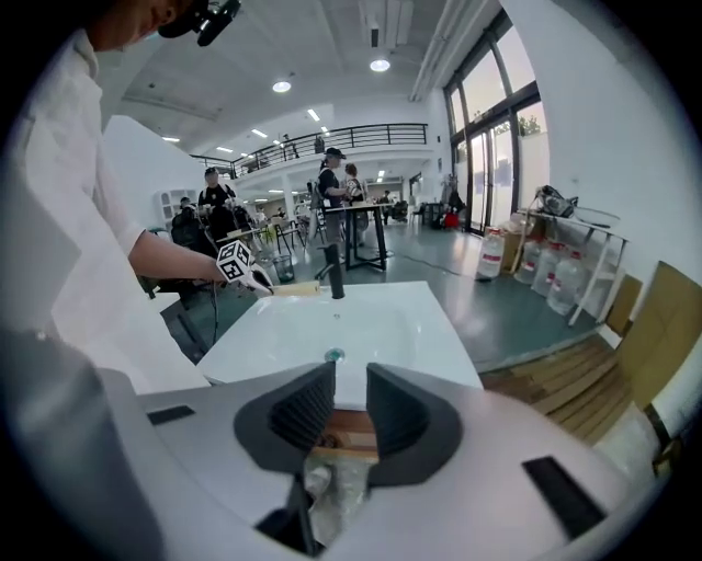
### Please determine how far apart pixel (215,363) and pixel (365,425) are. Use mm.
363 mm

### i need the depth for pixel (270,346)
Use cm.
36.4 cm

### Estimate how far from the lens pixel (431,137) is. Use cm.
410.6 cm

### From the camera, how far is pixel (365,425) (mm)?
251 mm

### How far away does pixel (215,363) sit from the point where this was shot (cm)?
30.2 cm

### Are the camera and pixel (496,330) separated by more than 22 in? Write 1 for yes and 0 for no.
1

